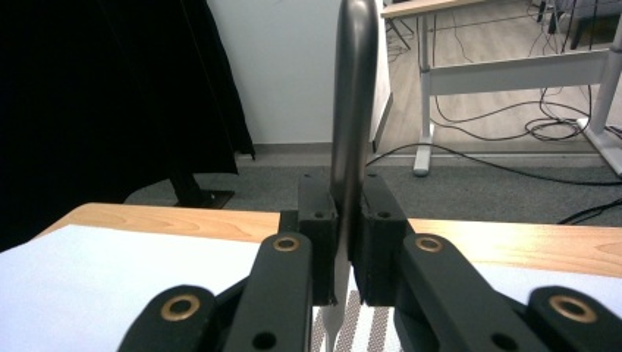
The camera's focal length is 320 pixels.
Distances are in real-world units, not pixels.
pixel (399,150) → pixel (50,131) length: 1.55 m
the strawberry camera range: not visible
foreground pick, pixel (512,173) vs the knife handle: the knife handle
